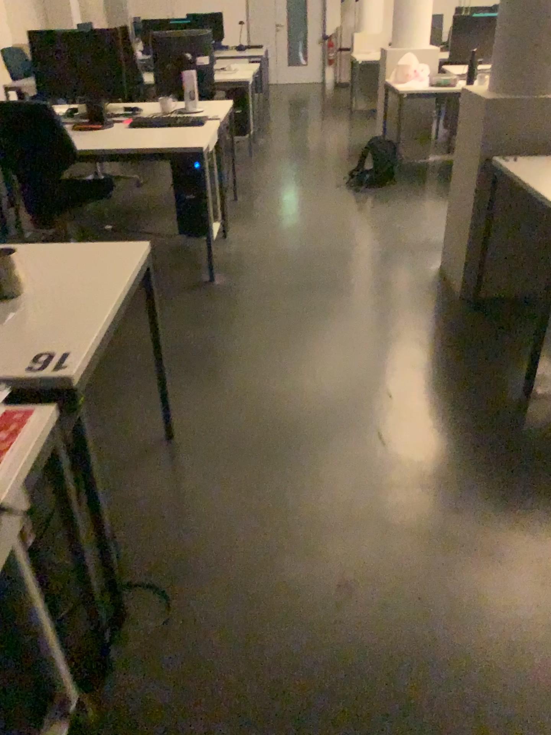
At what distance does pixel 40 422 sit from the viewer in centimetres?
106

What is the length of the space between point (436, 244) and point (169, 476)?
2.64m

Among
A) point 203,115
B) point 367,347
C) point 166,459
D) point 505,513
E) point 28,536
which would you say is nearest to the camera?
point 28,536

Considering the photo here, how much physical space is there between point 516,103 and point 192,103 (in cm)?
210

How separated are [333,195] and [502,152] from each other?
7.09 ft

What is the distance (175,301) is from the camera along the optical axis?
10.7 feet

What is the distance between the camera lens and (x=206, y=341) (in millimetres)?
2848

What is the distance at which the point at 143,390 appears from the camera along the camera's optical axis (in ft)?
8.22

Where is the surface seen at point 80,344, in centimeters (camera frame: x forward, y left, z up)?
(130, 41, 3)

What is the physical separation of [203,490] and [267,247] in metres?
2.28

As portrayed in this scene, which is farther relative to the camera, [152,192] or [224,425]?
[152,192]

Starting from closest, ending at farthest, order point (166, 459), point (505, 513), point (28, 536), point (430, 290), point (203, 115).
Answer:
point (28, 536) < point (505, 513) < point (166, 459) < point (430, 290) < point (203, 115)

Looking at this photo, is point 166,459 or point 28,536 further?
point 166,459

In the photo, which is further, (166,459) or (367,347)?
(367,347)

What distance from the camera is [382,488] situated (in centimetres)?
198

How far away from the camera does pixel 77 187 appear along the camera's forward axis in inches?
136

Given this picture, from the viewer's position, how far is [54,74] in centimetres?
352

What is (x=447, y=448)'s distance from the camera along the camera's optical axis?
214 cm

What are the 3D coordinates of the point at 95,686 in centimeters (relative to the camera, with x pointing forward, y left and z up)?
(142, 42, -75)

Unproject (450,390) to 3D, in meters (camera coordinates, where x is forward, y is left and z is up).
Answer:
(2.45, -0.71, -0.12)

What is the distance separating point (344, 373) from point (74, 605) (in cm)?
144

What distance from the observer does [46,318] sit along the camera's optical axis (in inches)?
56.3

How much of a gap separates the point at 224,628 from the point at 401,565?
0.52m
